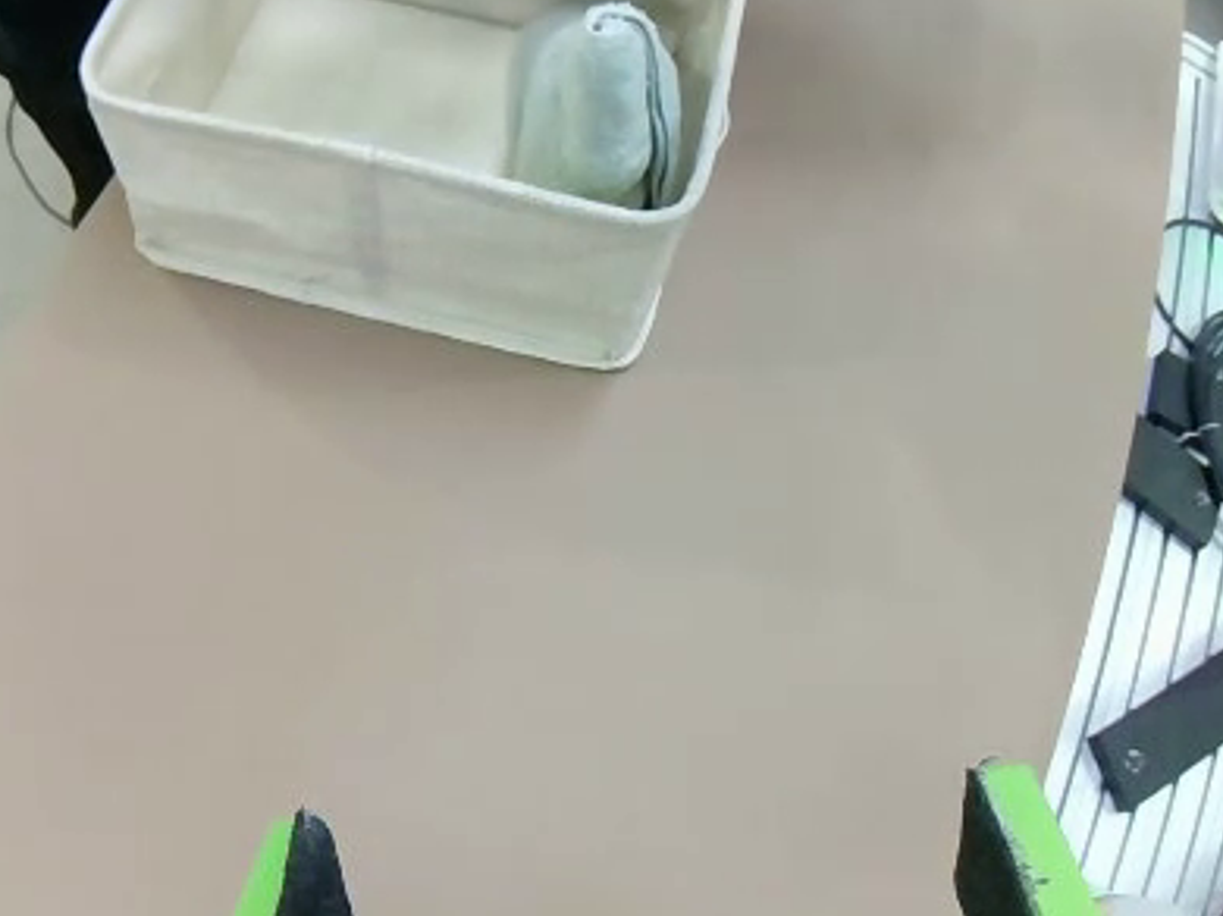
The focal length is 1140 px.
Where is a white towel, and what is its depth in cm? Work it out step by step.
Location: (594, 136)
Opposite edges: (512, 106), (678, 106)
Apparent size = 678 - 512 = 166 px
True size: about 7.6 cm
Distance from the camera = focal length * true size / apparent size = 1140 * 7.6 / 166 = 52.2 cm
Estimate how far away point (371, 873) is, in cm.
49.9
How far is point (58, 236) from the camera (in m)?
1.537
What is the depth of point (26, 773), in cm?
49.4
